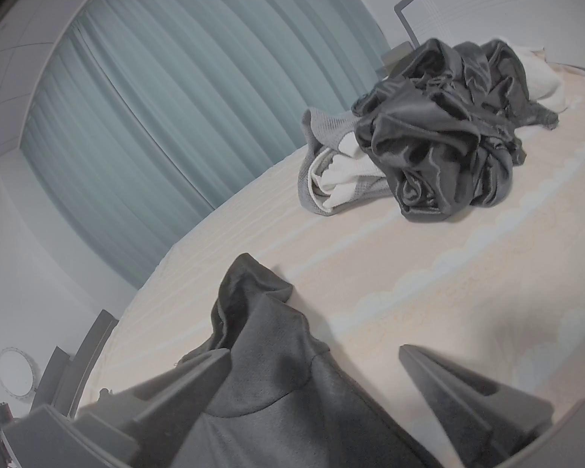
**Depth estimate for the spot at pixel (437, 161), please.**
10.3 cm.

**From the camera's point of view, which is nearer: the spot at pixel (421, 206) or the spot at pixel (266, 257)?**
The spot at pixel (421, 206).

**What depth would a depth sensor at the camera report for the spot at pixel (268, 306)?**
12.3 cm.

**distance from the spot at pixel (268, 306) to the spot at pixel (266, 257)?**
13.0 cm.

**What's the z-distance of the spot at pixel (230, 127) from the camera?**
122.3 cm.

**depth of the spot at pixel (175, 151)**
128.3 cm.

